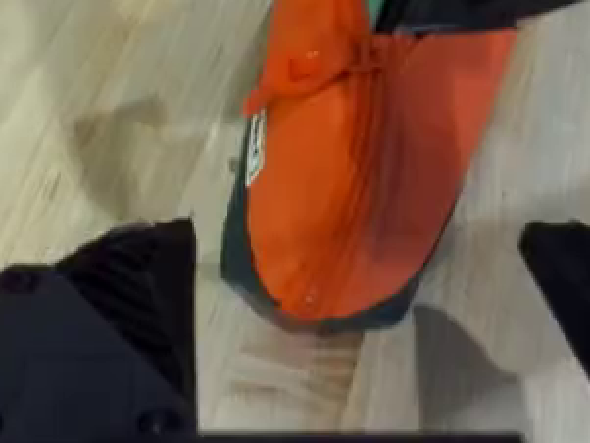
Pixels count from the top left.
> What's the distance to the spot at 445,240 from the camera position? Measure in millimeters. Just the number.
322
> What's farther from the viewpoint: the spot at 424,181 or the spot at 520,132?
spot at 520,132
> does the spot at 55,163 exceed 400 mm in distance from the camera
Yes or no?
no
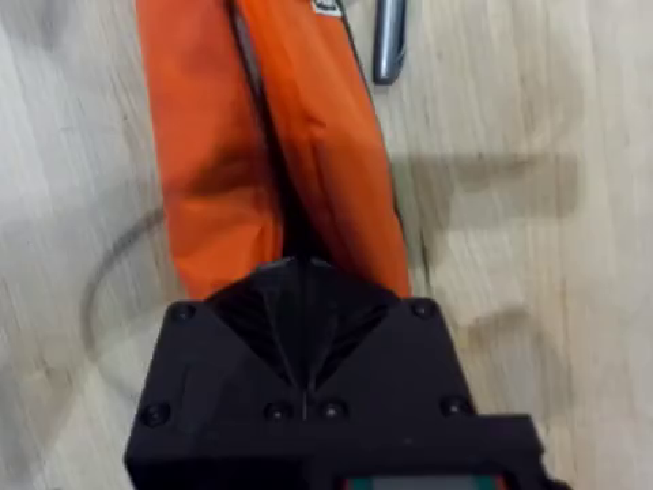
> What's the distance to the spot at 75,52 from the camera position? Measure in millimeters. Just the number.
236
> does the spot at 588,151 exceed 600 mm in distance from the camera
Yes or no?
no
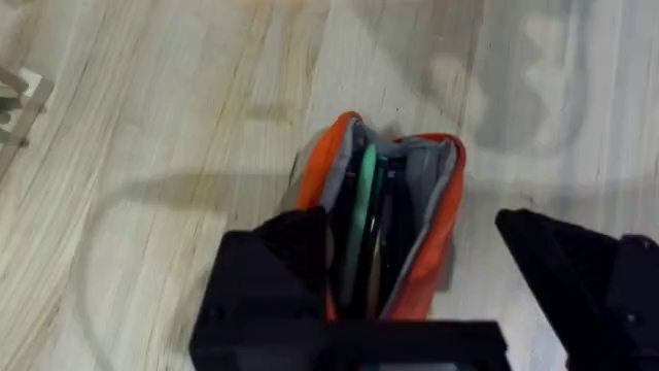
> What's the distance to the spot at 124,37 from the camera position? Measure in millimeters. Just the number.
291
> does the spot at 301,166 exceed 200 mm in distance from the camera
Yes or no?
yes
